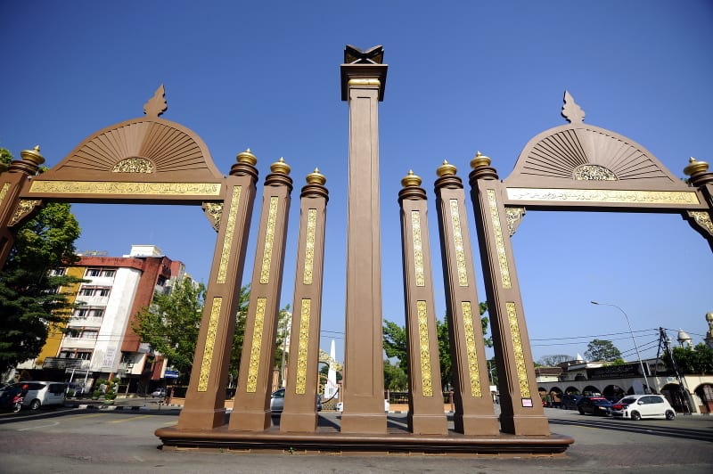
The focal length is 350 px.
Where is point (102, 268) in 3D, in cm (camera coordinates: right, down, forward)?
(-2227, 278, 3112)

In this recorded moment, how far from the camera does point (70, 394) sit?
23.2 metres

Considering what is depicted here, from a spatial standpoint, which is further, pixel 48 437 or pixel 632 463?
pixel 48 437

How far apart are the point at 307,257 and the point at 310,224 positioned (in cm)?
69

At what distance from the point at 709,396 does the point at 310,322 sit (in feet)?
89.8

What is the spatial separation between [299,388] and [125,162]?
6175 millimetres

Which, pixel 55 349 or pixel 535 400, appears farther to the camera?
pixel 55 349

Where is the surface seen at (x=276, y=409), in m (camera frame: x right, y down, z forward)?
(-2.77, 5.99, 12.31)

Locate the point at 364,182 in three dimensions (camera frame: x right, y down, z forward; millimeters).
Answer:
(174, -1127, 7285)

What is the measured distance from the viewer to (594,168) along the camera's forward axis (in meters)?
7.79

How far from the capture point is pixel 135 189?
24.5 feet

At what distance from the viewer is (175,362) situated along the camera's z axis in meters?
18.4

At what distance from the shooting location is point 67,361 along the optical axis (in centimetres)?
2784

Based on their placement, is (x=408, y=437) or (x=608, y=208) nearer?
(x=408, y=437)

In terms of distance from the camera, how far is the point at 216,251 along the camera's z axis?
6.66 m

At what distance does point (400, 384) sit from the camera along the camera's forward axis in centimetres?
4709

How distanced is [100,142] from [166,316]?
1360 centimetres

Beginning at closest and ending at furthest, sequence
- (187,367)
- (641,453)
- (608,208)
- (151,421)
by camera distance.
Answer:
(641,453)
(608,208)
(151,421)
(187,367)

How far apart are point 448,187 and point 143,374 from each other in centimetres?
3375

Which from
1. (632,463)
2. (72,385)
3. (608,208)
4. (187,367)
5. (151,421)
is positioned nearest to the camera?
(632,463)

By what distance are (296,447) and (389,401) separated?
15144 mm

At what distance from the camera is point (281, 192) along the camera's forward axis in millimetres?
7141

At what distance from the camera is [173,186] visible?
7.43m
